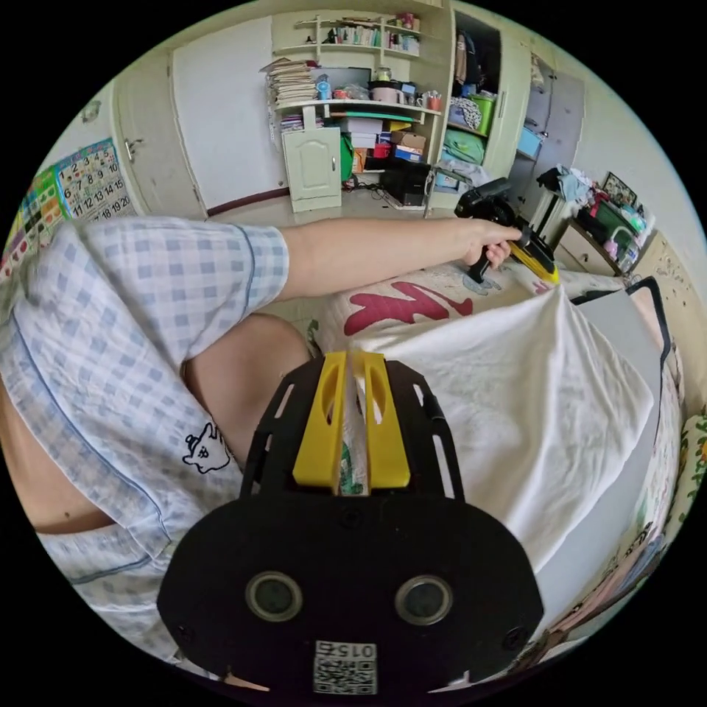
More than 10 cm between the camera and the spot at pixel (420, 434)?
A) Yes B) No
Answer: B) No
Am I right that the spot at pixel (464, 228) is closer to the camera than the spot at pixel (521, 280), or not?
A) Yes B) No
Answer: A) Yes
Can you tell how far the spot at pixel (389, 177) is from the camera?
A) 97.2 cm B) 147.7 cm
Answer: B) 147.7 cm
